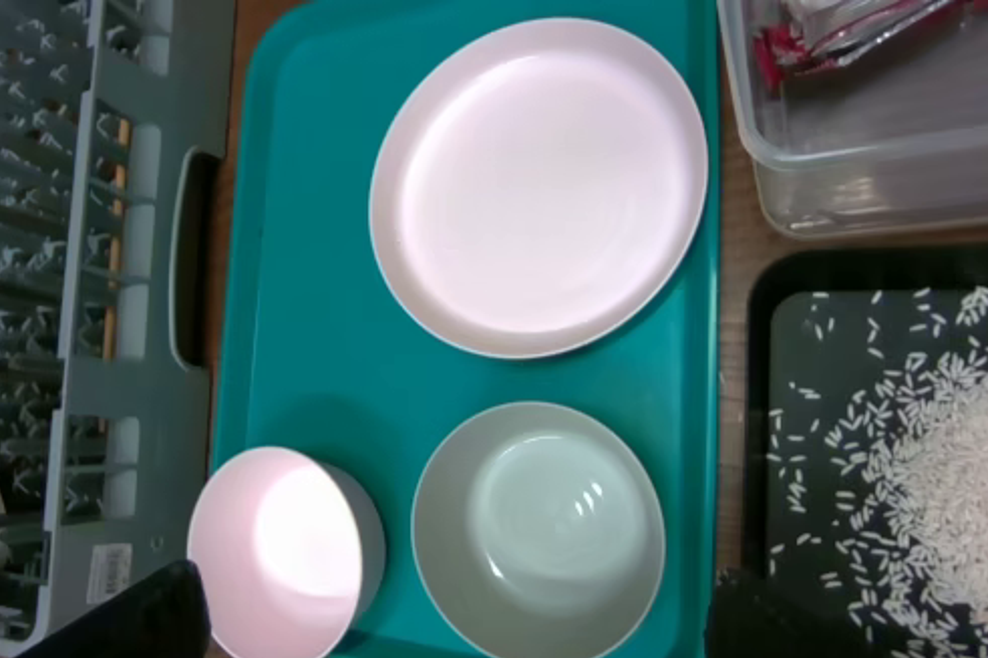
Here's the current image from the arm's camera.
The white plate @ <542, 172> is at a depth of 0.363 meters.
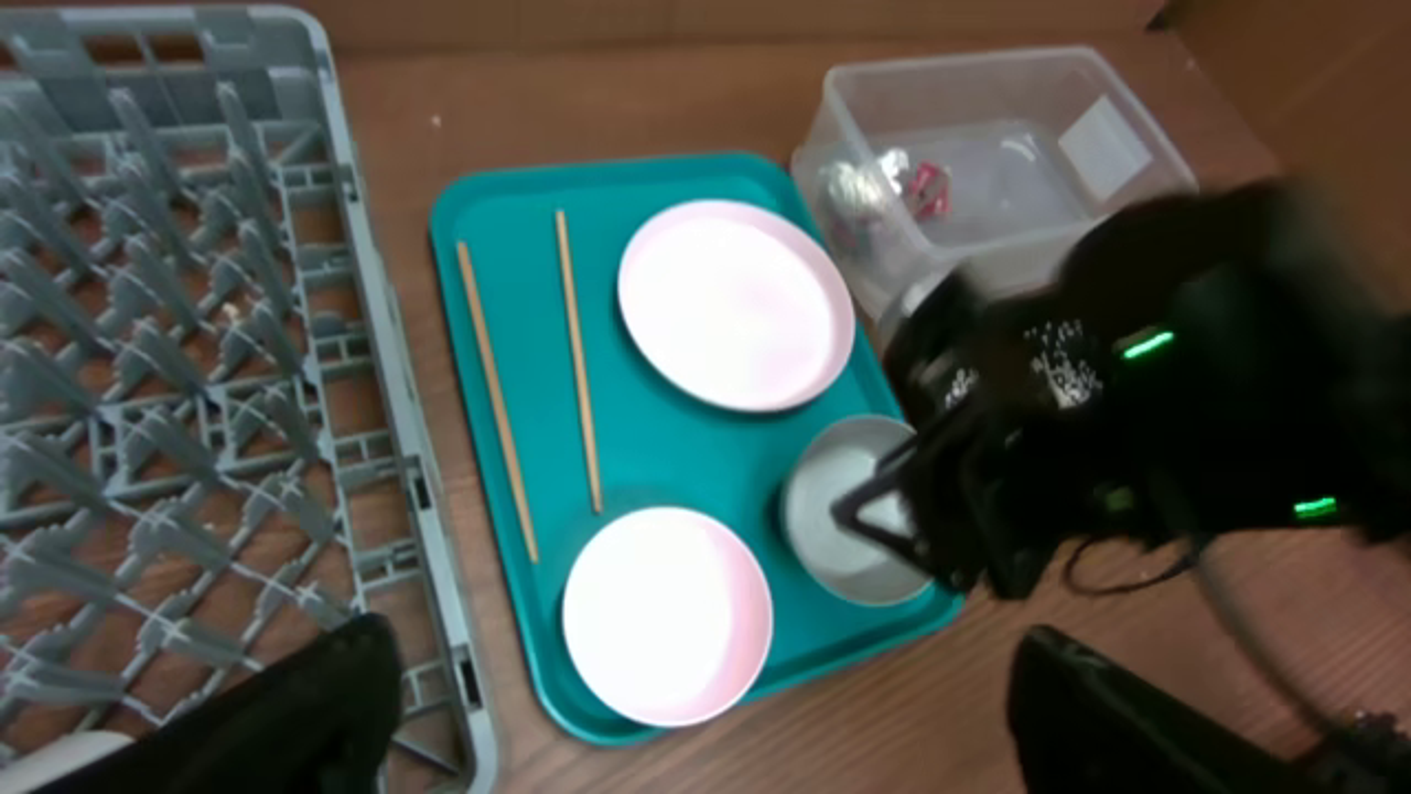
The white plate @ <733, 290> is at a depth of 0.563 meters.
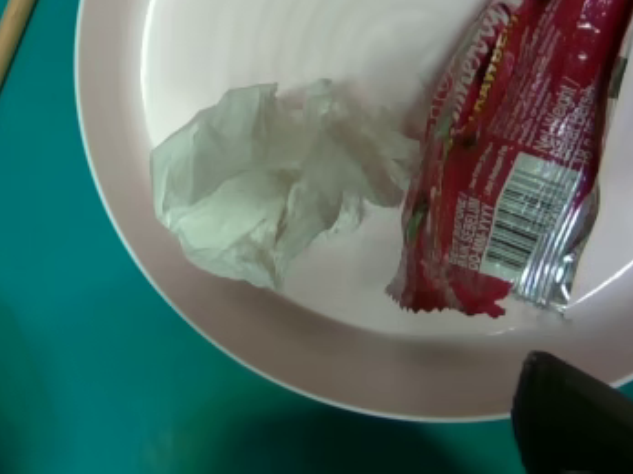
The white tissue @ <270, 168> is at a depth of 0.143 meters.
